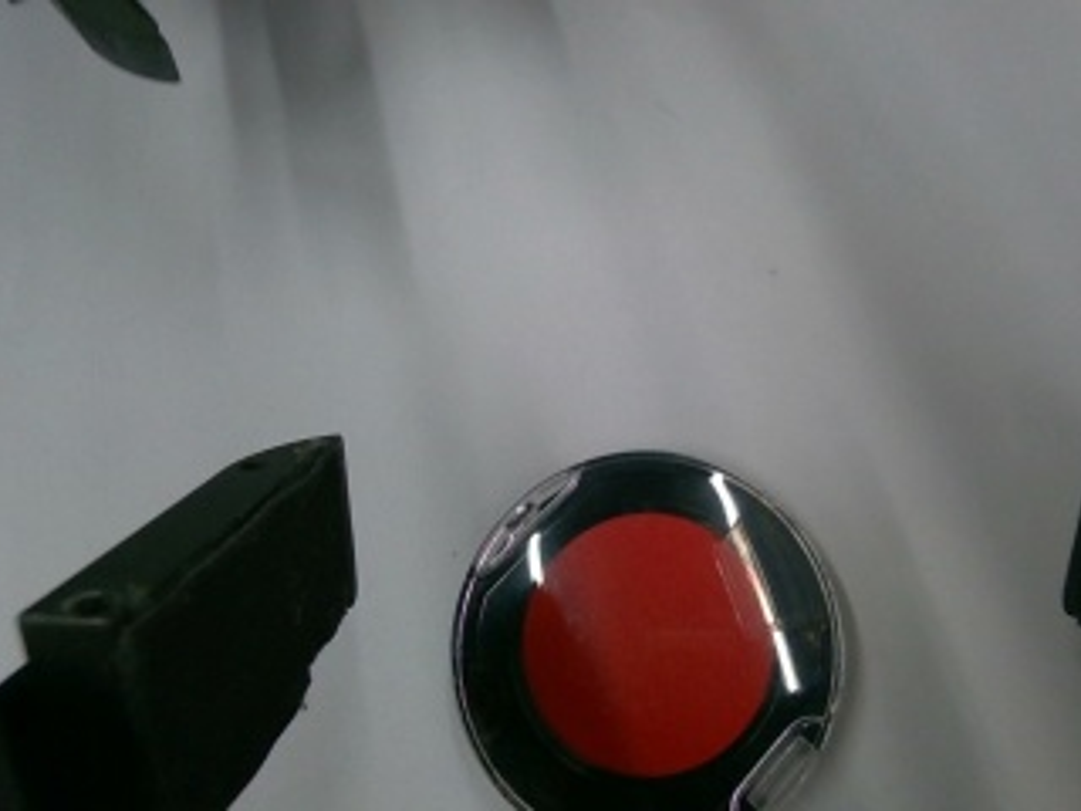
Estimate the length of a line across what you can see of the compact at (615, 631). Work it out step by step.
Physical size ≈ 6.1 cm
Edge pixels: (457, 631), (836, 631)
Size in pixels = 836 - 457 = 379 px
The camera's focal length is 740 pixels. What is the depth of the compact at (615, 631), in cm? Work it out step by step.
Distance from the camera = focal length × physical size / size in pixels = 740 × 6.1 / 379 = 11.9 cm
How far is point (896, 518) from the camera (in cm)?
13.0
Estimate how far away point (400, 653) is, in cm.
12.8
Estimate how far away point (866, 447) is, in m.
0.14
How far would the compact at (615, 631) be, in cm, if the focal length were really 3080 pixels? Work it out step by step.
Distance from the camera = focal length × physical size / size in pixels = 3080 × 6.1 / 379 = 49.6 cm
